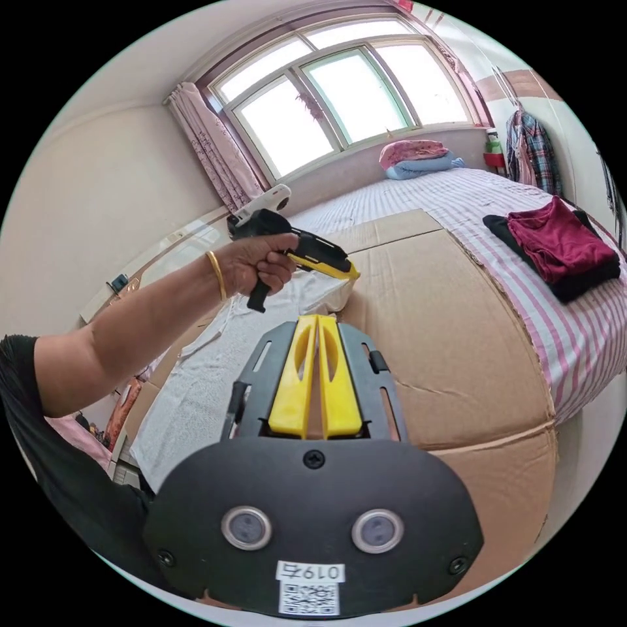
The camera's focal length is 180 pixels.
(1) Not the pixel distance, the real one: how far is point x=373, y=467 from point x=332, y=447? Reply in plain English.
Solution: Close to 14 mm.
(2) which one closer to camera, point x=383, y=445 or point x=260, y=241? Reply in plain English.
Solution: Point x=383, y=445 sits closer.
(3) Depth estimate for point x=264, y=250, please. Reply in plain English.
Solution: That's 194 mm.
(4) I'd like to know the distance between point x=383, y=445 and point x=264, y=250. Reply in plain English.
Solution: ~202 mm
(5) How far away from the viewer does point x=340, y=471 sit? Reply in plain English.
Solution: It's 41 mm away.
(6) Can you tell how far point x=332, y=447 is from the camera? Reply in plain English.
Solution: Roughly 48 mm.
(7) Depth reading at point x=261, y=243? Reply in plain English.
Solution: Point x=261, y=243 sits about 192 mm away.
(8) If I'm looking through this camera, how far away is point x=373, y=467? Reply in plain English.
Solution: Somewhere near 41 mm.
